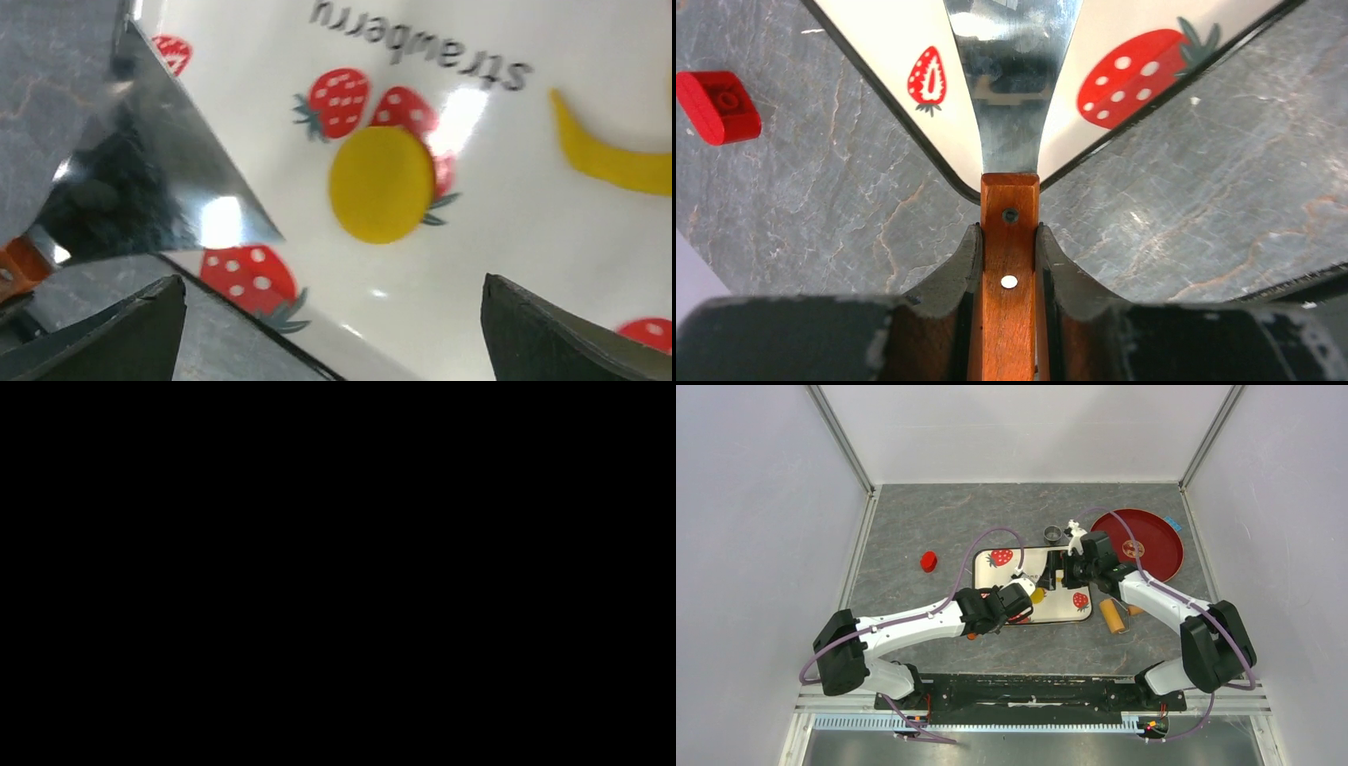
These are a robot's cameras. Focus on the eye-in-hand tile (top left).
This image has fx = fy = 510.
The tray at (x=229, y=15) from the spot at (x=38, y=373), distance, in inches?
Best guess: 9.3 inches.

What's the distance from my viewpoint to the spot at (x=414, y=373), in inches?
I'd say 9.3 inches.

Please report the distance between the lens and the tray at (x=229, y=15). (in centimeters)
27.8 centimeters, roughly.

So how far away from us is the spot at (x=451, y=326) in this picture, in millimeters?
Close to 225 millimeters.

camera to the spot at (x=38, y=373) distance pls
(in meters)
Somewhere near 0.076 meters.

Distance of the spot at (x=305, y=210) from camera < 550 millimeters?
yes

